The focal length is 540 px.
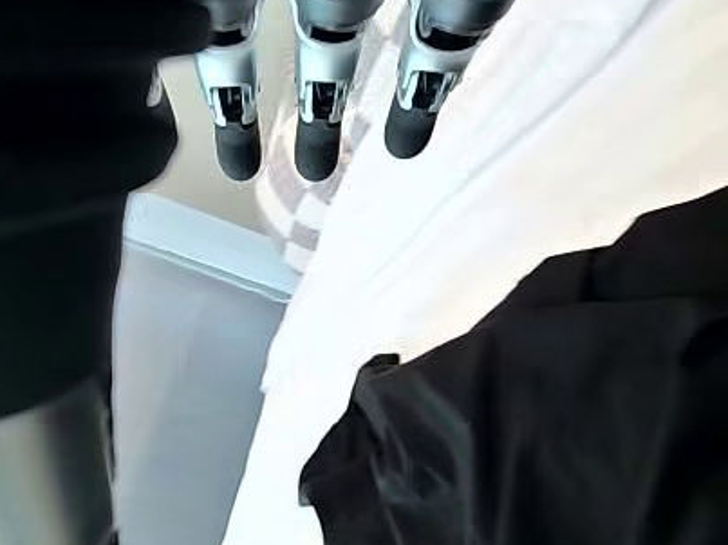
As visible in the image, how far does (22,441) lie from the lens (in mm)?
59

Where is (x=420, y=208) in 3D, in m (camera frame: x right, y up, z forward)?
(0.056, 0.066, 0.582)

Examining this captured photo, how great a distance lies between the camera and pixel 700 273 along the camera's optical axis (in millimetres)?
219

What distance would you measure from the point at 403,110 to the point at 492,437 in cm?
16.2

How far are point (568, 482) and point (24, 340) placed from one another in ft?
0.687

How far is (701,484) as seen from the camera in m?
0.160

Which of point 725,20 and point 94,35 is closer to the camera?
point 94,35

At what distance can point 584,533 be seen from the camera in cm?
20.2

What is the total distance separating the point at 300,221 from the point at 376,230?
0.332m

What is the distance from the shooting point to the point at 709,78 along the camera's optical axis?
28.4 cm

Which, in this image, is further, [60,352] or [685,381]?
[685,381]

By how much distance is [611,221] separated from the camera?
31.2 centimetres

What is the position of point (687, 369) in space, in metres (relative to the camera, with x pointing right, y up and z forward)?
(0.104, -0.032, 0.195)

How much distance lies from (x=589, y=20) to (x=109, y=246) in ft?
1.292

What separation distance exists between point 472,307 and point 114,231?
1.241ft

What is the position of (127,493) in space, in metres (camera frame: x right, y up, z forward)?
(-0.584, -0.551, 1.260)

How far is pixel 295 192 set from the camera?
38.51 inches

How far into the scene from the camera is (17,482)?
0.060m

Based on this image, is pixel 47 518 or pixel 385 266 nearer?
pixel 47 518

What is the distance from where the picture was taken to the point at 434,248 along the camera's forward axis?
0.521 meters

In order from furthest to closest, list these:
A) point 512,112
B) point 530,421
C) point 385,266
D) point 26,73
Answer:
point 385,266
point 512,112
point 530,421
point 26,73

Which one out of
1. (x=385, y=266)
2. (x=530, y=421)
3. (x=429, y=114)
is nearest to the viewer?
(x=429, y=114)

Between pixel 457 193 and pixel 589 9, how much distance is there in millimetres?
170
